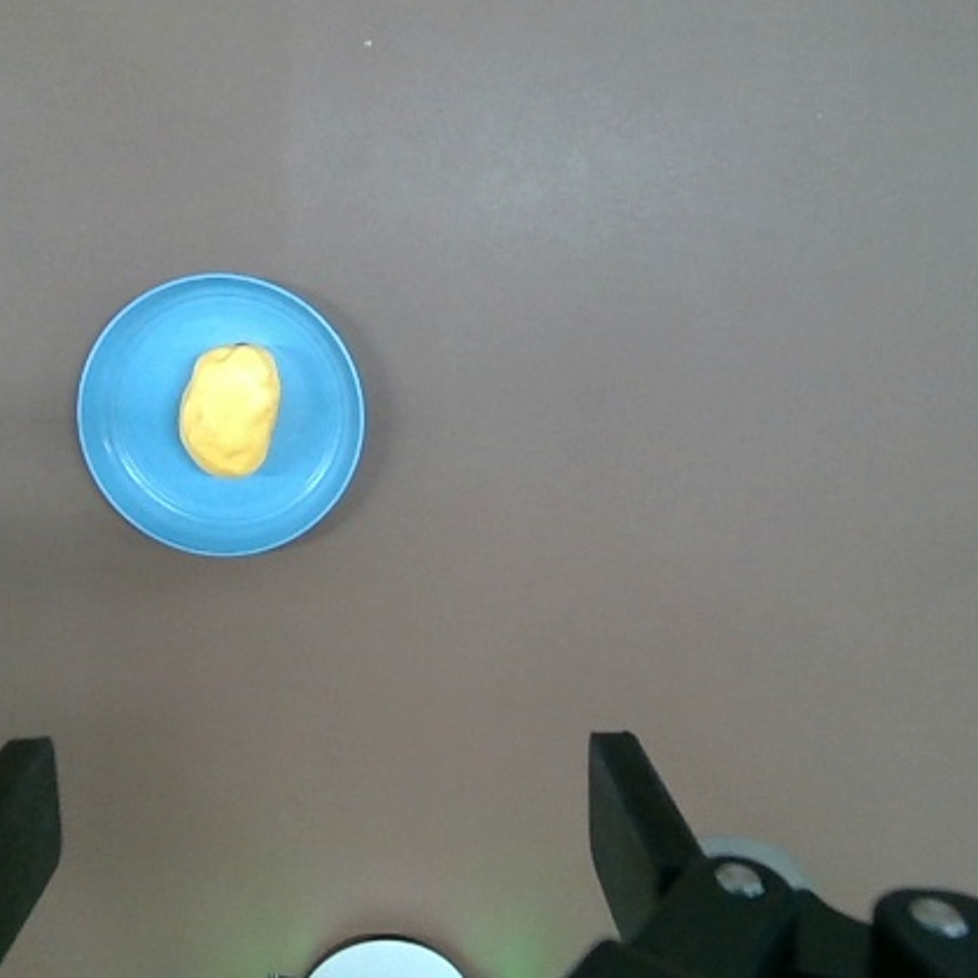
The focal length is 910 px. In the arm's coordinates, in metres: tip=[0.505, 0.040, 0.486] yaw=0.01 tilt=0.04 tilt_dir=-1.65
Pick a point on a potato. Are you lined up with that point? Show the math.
Potato: pixel (232, 411)
Where the gripper would land: (363, 402)
Gap right in the image ≈ -0.086 m
Gap up in the image ≈ -0.002 m
Image right, in the arm's axes = (cos(yaw), sin(yaw)) = (cos(0.01), sin(0.01)) = (1.000, 0.010)
Image up, in the arm's axes = (-sin(yaw), cos(yaw)) = (-0.010, 1.000)
Move = gap right × image right + gap up × image up = -0.086 × (1.000, 0.010) + (-0.002) × (-0.010, 1.000) = (-0.086, -0.003) m
Target = tip + move = (0.505, 0.040) + (-0.086, -0.003) = (0.419, 0.037) m
Distance to move = √((-0.086)² + (-0.003)²) = 0.086 m
Lined up (within 0.02 m)? 0.086 ≥ 0.02, so no
